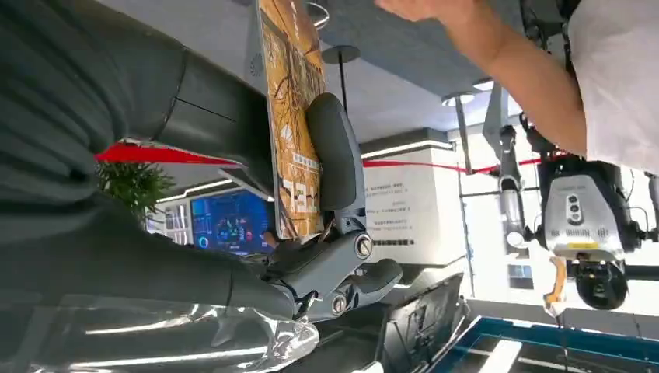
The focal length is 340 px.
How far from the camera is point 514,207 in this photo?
5.850ft

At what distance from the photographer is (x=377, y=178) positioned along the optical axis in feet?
21.299

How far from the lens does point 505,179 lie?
1.811m

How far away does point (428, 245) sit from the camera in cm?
597.9

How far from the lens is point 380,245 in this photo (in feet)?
21.397

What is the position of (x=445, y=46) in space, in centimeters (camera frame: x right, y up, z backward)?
(91.2, 112.4, -263.3)

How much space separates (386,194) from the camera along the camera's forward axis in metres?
6.395

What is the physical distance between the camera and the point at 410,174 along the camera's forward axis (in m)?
6.098

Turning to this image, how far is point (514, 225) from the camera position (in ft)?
5.870

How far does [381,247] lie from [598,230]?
16.893 ft

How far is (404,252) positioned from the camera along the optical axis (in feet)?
20.488

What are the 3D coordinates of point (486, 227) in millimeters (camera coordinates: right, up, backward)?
(2994, -733, -6388)

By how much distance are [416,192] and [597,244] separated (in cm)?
461.3

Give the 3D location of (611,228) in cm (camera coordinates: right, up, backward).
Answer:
(120.4, -17.1, -142.4)
